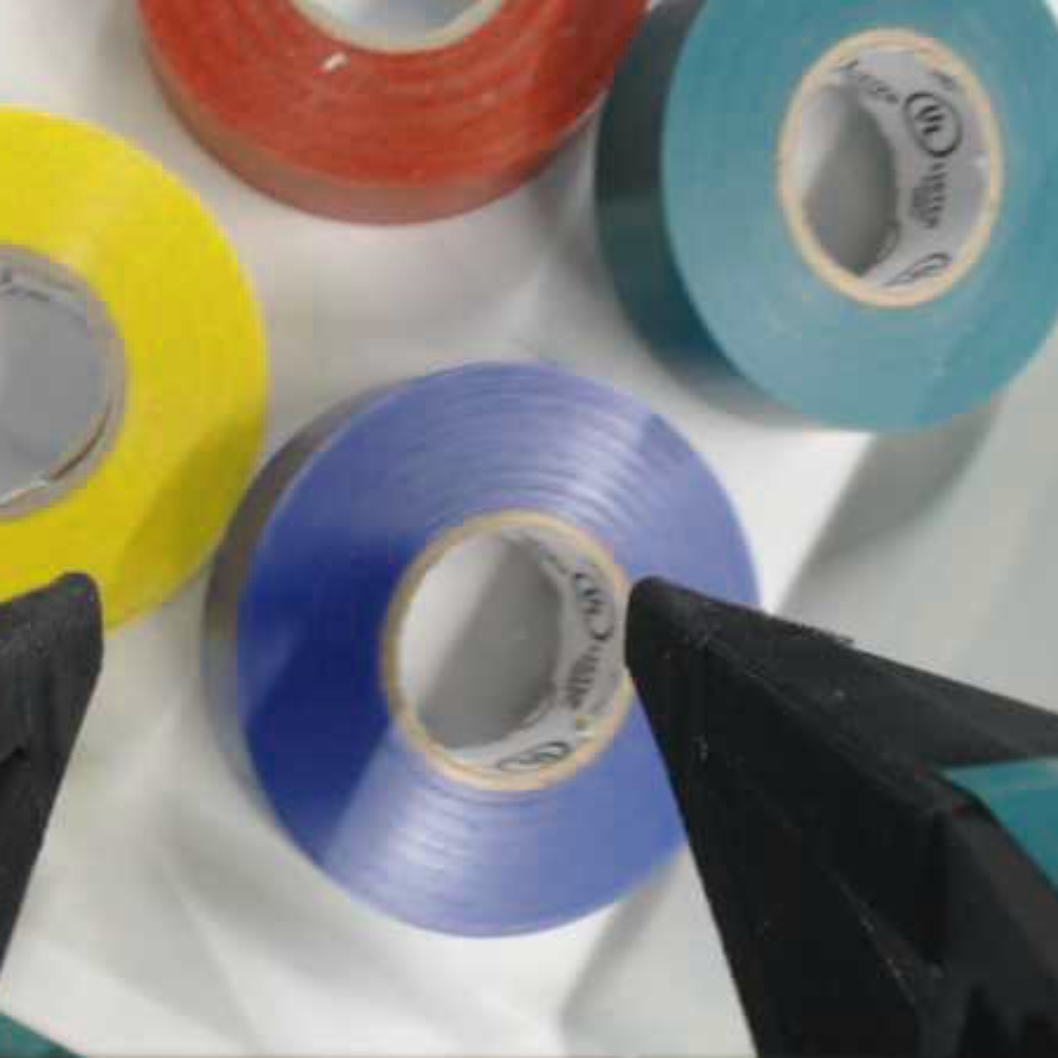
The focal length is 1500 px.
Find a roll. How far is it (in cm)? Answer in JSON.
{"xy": [504, 833], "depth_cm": 19.4}
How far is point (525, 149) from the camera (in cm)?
20.8
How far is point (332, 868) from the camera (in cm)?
18.9
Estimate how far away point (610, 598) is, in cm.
19.8
